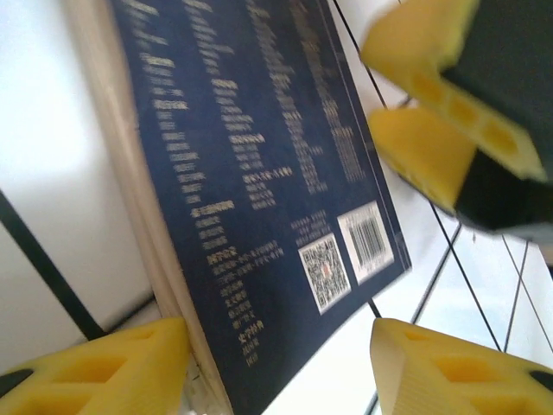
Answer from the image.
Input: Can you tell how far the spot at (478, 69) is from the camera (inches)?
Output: I'd estimate 3.1 inches.
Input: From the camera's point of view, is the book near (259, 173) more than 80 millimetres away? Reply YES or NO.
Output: YES
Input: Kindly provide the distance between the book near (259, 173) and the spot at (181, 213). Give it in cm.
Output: Estimated: 3.5 centimetres.
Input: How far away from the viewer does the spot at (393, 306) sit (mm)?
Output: Approximately 176 millimetres.
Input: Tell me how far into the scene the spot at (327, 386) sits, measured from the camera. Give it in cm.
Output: Approximately 13.5 centimetres.
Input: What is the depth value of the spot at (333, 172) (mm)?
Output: 152 millimetres from the camera.
